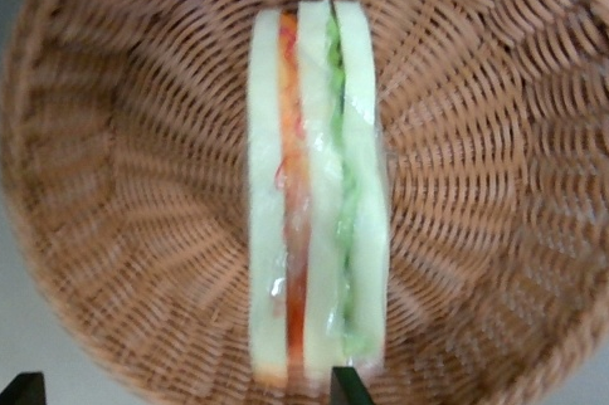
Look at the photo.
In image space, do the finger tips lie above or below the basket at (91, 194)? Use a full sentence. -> The finger tips appear below the basket at (91, 194) in the picture.
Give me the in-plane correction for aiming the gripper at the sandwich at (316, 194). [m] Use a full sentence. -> Pointing the fingers straight at the sandwich at (316, 194) calls for a shift of 0.034 metres right and 0.056 metres up.
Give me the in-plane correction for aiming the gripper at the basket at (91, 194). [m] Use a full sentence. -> Pointing the fingers straight at the basket at (91, 194) calls for a shift of 0.079 metres left and 0.044 metres up.
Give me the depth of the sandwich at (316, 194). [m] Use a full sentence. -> The sandwich at (316, 194) is at a depth of 0.175 metres.
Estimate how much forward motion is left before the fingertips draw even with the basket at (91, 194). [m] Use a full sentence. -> Depth-wise, along the approach, the basket at (91, 194) lies in front of the fingers by 0.117 metres.
